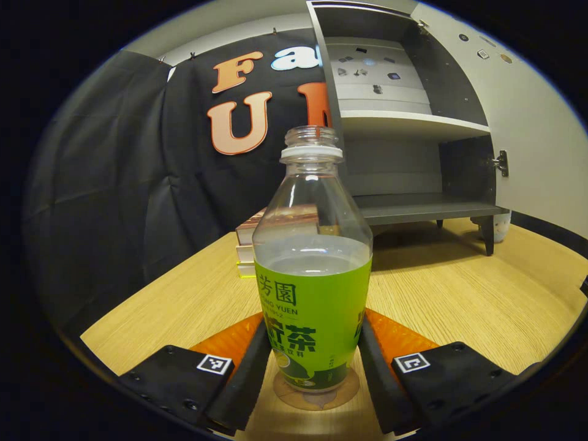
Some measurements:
- Guess how far the spot at [252, 100] is from the lens.
- approx. 68.8 cm
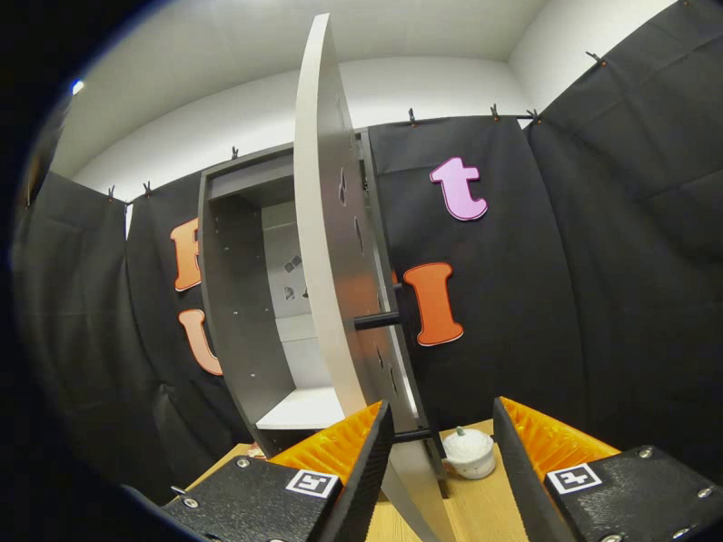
- Guess how far the spot at [481, 143] is from the lens.
- approx. 94.8 cm
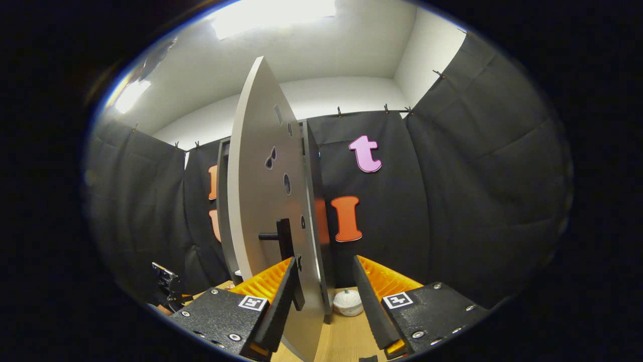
- Guess how far the spot at [383, 228] is from the lens.
- approx. 85.2 cm
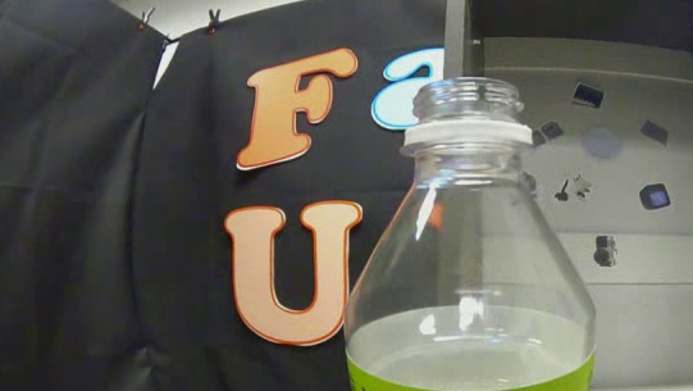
- Guess how far the spot at [616, 271] is from the lens.
- approx. 44.3 cm
